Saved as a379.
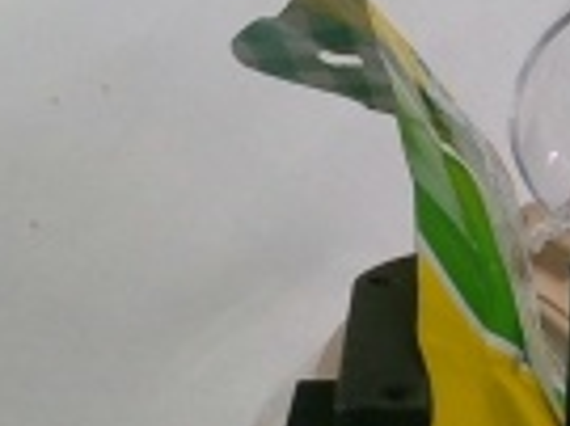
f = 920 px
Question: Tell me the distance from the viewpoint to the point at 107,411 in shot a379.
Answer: 274 mm

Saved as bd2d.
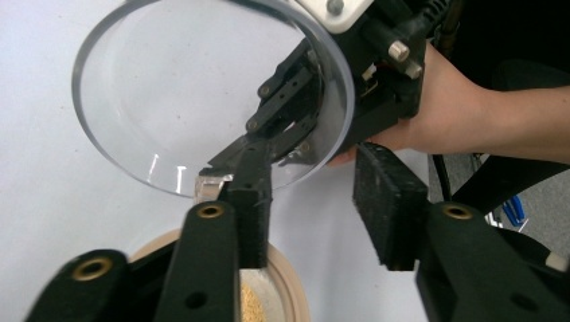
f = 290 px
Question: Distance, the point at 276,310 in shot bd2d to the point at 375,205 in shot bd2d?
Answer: 69 mm

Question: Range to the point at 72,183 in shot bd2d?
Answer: 207 mm

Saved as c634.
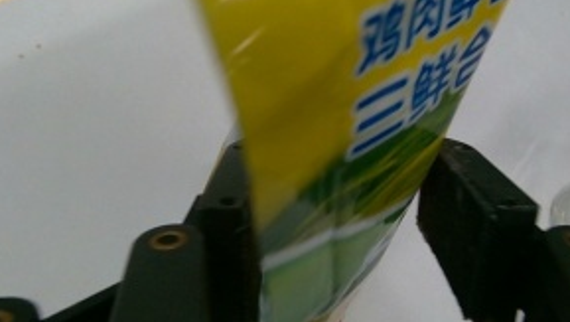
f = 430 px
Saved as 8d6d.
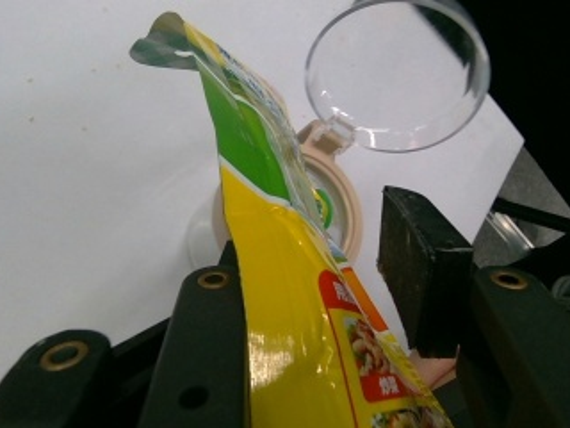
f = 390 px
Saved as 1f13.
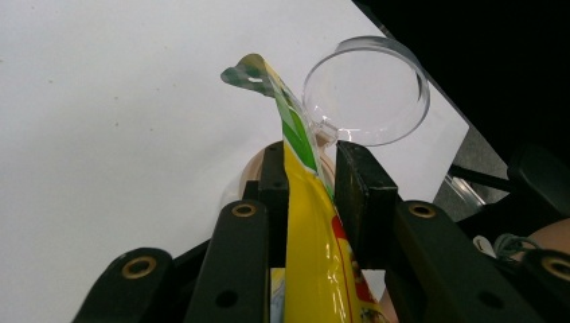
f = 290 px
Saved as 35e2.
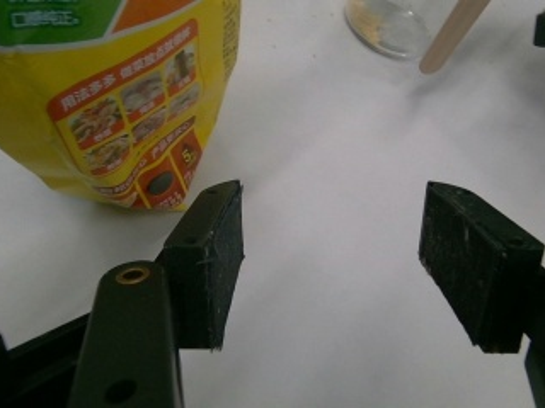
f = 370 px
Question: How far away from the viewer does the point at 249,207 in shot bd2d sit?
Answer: 75 mm

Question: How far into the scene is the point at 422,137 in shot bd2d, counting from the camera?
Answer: 179 mm

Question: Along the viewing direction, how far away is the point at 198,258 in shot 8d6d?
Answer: 263 mm

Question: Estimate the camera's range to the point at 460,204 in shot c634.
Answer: 84 mm

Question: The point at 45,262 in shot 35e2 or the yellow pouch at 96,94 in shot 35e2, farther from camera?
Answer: the point at 45,262 in shot 35e2

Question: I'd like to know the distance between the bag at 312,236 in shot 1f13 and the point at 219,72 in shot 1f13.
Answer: 276 mm

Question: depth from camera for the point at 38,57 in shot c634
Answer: 221 mm

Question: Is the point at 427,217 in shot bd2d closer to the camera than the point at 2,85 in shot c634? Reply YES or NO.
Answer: YES

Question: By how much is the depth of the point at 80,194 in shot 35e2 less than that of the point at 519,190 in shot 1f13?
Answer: 242 mm

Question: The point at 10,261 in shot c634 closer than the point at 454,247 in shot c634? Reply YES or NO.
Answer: NO

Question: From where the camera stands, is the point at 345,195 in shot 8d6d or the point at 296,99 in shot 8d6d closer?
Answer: the point at 345,195 in shot 8d6d

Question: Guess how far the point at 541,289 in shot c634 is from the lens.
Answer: 68 mm

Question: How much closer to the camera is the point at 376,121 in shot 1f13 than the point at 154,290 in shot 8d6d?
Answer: 42 mm

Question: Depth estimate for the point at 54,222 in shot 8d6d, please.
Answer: 234 mm

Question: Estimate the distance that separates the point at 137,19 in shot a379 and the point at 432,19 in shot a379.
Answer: 113 mm

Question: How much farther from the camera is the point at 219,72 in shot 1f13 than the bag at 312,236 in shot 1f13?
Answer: 236 mm

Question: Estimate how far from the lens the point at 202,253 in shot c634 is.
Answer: 70 mm

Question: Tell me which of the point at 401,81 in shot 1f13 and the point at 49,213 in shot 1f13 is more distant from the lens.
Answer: the point at 49,213 in shot 1f13

